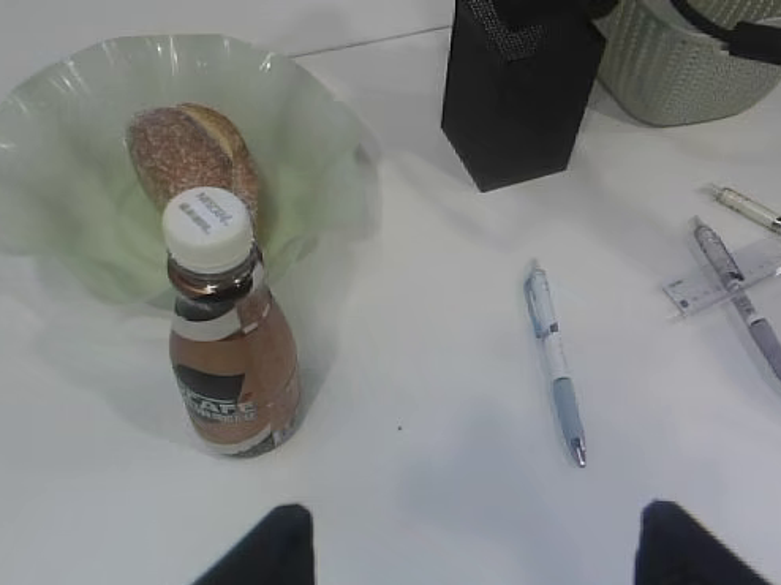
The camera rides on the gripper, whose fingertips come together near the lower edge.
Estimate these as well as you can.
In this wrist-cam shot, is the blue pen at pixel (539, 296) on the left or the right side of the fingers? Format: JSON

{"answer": "right"}

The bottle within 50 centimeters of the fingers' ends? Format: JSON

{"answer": true}

